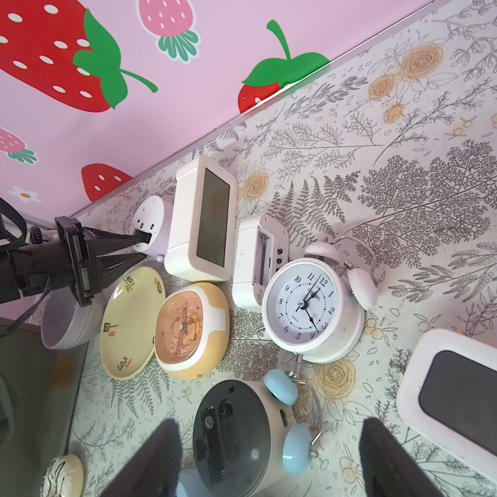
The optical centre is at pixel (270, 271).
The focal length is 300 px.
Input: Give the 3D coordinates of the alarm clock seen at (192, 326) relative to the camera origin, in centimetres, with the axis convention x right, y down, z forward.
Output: [-9.0, 6.5, 35.2]
